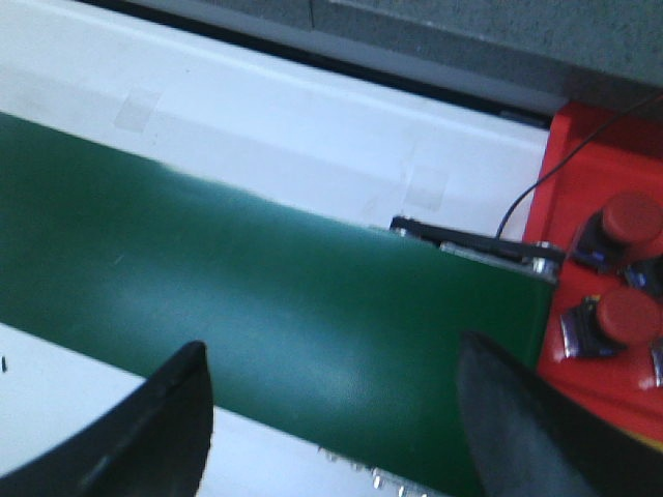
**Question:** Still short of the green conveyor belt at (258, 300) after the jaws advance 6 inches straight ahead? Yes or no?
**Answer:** Yes

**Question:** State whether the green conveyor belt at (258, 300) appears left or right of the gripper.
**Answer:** Left

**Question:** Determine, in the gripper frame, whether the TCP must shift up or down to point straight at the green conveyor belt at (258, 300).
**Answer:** Down

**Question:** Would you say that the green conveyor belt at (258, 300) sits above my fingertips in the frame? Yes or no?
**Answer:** Yes

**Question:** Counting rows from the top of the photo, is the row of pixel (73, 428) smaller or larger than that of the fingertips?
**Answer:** Larger

